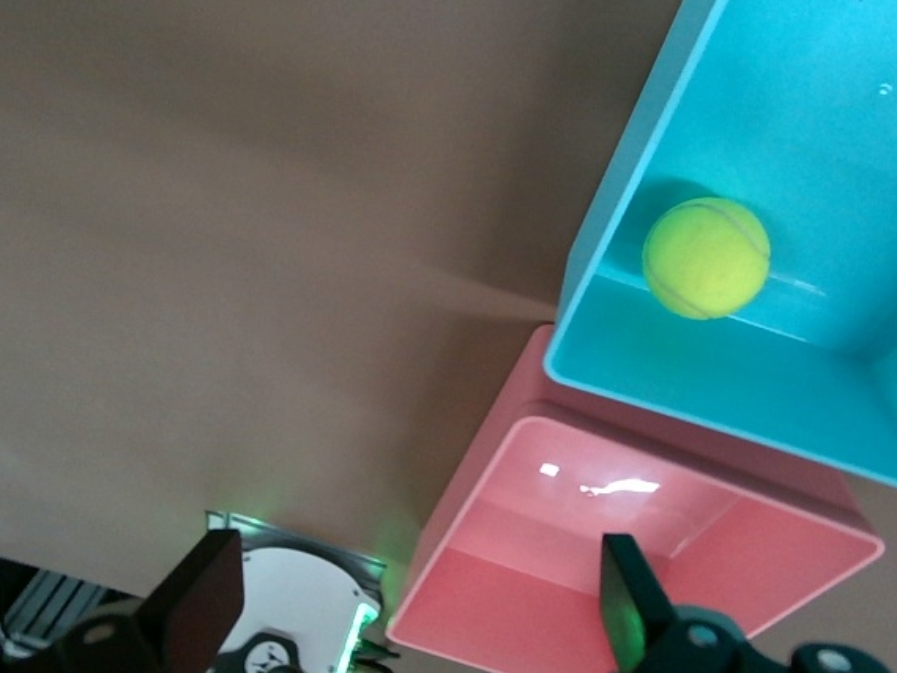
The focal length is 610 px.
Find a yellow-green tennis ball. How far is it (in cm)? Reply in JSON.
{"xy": [707, 251], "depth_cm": 33.0}
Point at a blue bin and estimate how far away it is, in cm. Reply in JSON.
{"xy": [804, 96], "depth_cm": 33.3}
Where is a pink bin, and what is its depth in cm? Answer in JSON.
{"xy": [744, 527], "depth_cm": 49.6}
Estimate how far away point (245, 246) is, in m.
0.420
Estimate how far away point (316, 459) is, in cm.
54.7
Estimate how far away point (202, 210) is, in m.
0.407
